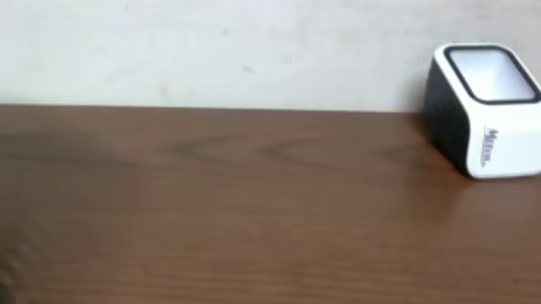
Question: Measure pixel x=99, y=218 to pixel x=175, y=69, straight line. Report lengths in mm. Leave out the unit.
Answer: 229

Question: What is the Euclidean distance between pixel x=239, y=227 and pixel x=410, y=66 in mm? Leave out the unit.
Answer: 300

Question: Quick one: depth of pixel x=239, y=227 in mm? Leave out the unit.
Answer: 419

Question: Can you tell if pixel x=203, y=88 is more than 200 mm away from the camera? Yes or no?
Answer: yes

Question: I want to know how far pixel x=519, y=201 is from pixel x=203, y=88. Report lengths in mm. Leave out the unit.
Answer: 328

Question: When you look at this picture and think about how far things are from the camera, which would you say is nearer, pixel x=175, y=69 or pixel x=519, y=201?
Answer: pixel x=519, y=201

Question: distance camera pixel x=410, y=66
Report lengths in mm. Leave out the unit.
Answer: 616

